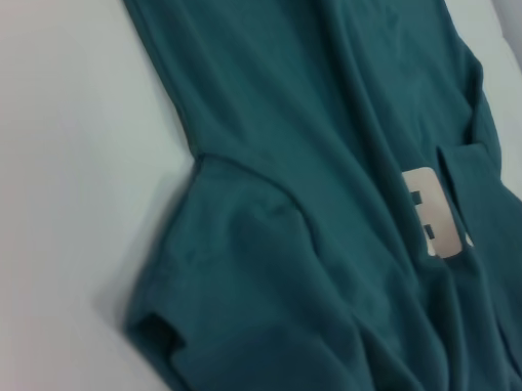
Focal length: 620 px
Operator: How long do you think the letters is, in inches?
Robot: About 2.1 in
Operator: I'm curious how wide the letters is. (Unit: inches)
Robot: About 0.8 in
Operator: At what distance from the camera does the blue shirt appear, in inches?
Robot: About 12.5 in
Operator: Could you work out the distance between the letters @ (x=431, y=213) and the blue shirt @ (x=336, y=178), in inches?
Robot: About 3.0 in
